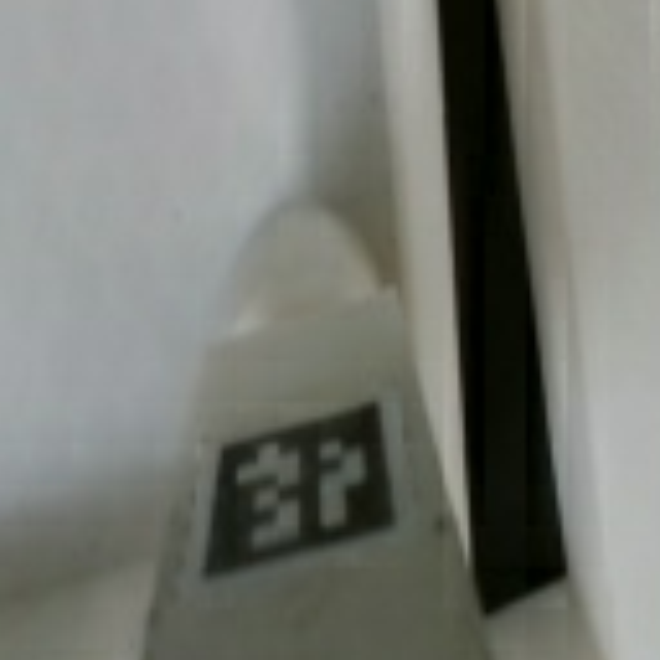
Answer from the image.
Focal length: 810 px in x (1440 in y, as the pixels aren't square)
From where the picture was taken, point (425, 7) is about 15cm away.
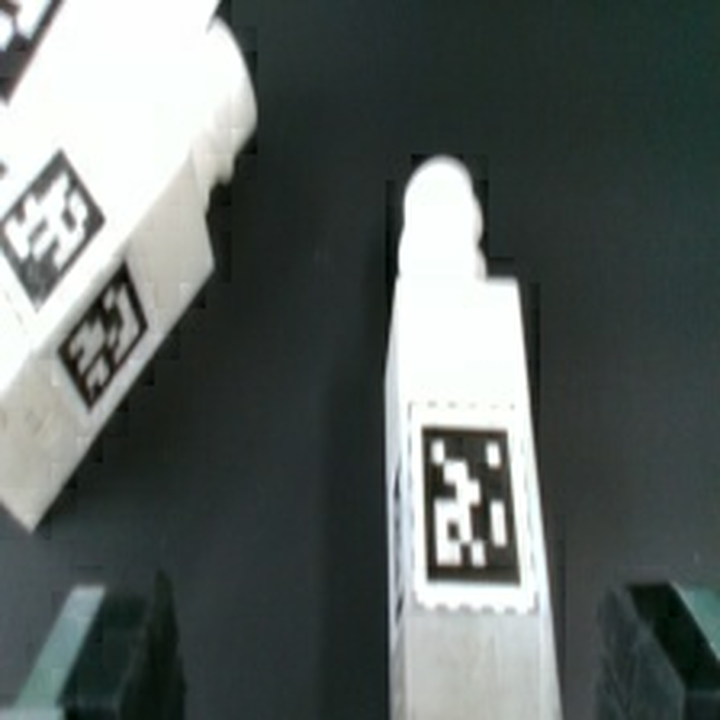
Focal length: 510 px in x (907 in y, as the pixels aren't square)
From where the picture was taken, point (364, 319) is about 15cm away.
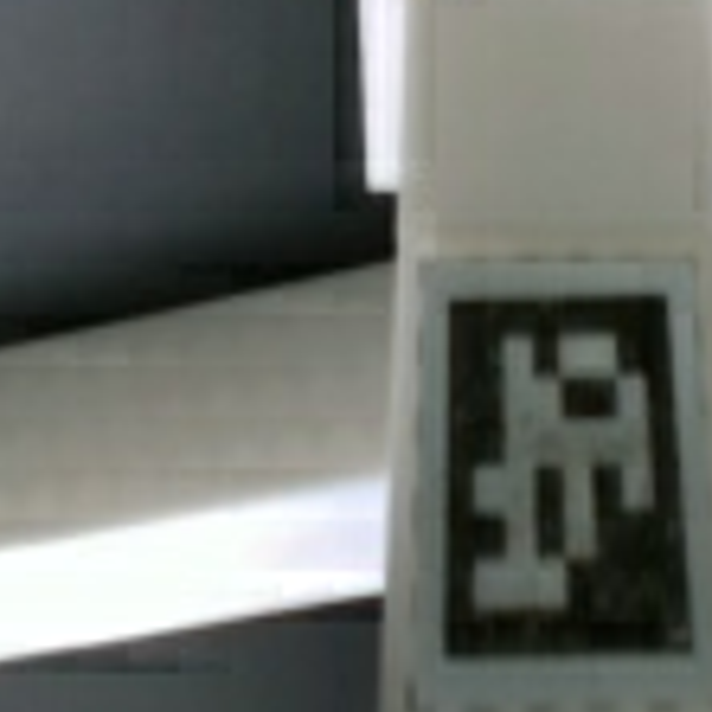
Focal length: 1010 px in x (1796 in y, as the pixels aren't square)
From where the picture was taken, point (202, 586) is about 20cm away.
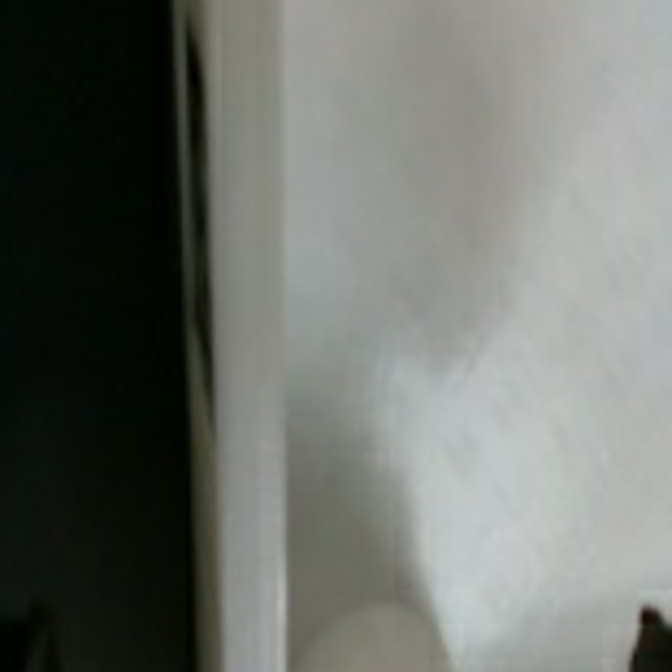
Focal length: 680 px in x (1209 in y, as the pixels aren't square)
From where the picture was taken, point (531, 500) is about 11cm away.
